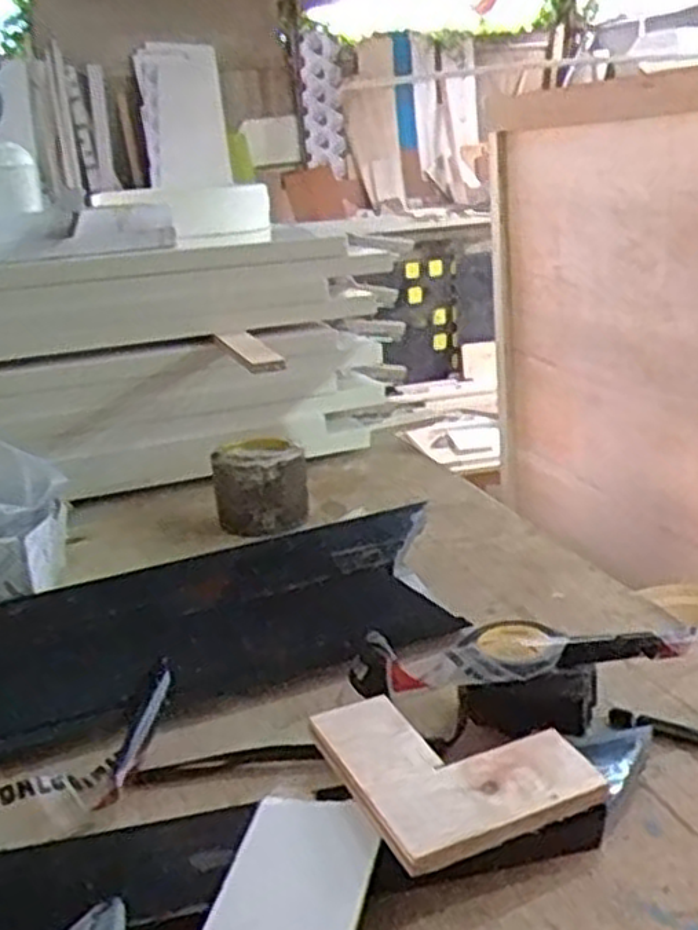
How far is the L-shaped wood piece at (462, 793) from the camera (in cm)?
39.2
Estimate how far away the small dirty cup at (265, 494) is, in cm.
74.5
